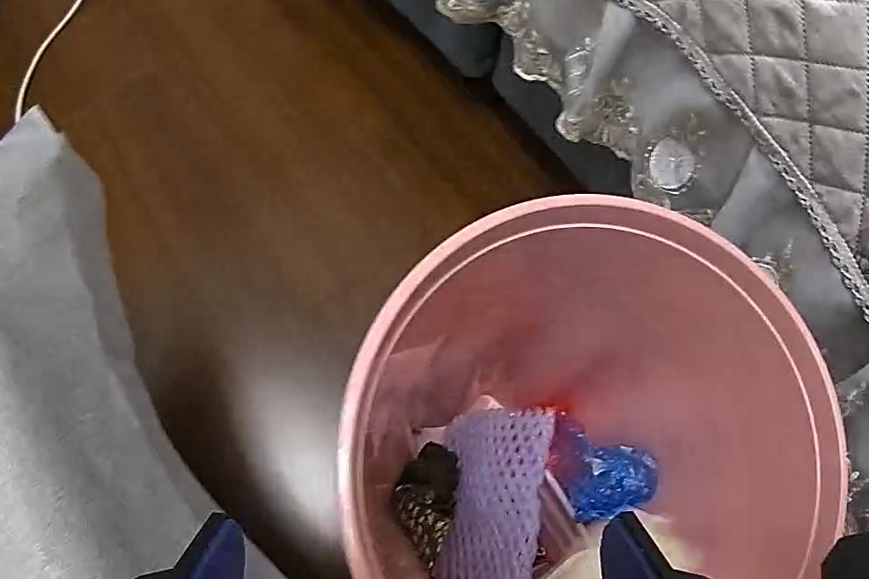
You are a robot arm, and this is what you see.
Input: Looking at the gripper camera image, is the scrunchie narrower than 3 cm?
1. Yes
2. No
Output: 2
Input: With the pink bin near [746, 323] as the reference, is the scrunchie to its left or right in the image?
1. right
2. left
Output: 2
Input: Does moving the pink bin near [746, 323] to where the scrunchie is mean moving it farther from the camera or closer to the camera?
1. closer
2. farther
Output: 2
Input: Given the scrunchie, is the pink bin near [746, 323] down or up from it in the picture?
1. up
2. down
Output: 1
